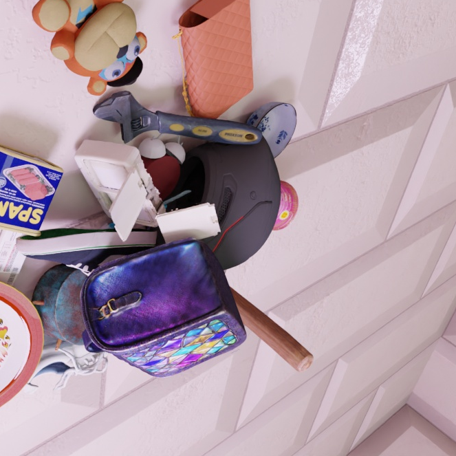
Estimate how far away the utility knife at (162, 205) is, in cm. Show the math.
Opposite edges: (110, 227), (191, 191)
Physical size across the line of sight ≈ 13.5 cm
Size in pixels = √((191 - 110)² + (227 - 191)²) = 89 px
Focal length ≈ 630 px
Distance from the camera = focal length × physical size / size in pixels = 630 × 13.5 / 89 = 95.6 cm
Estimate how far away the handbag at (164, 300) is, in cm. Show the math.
Opposite edges: (83, 337), (231, 288)
Physical size across the line of sight ≈ 22.1 cm
Size in pixels = √((231 - 83)² + (337 - 288)²) = 156 px
Distance from the camera = focal length × physical size / size in pixels = 630 × 22.1 / 156 = 89.2 cm
